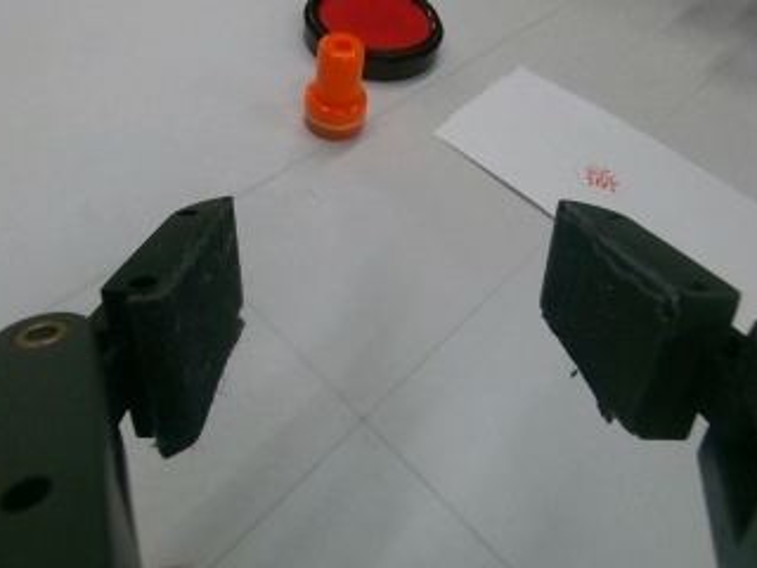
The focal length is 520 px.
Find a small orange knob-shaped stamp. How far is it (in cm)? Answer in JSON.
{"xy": [337, 93], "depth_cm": 20.1}
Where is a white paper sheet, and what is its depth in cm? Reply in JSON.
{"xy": [559, 147], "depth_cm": 23.3}
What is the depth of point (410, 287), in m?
0.18
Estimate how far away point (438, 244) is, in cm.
19.3
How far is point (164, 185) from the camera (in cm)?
19.0
